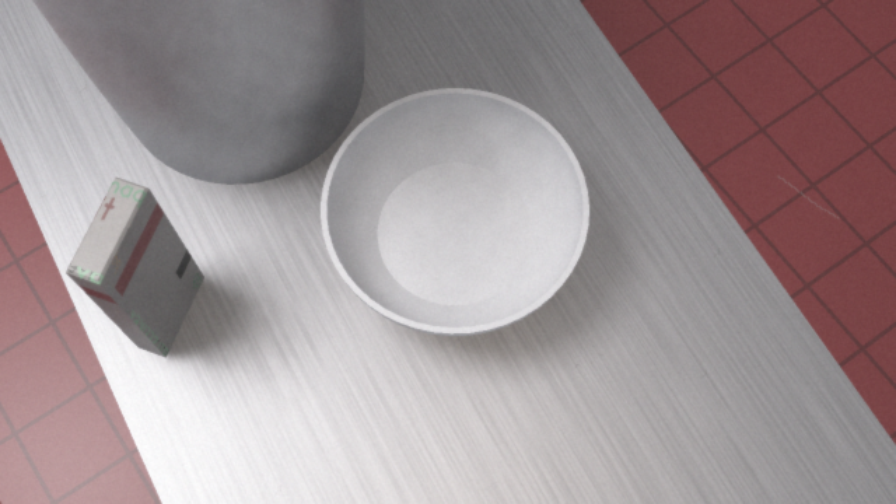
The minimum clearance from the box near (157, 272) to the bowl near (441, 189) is 4 cm.
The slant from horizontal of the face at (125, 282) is 90 degrees.
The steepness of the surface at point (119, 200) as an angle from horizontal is 0 degrees.
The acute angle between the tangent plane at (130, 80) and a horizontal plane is 87 degrees.
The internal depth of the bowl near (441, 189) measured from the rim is 2 cm.
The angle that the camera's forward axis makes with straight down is 22 degrees.
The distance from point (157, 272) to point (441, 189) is 10 cm.
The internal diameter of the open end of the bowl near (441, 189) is 8 cm.
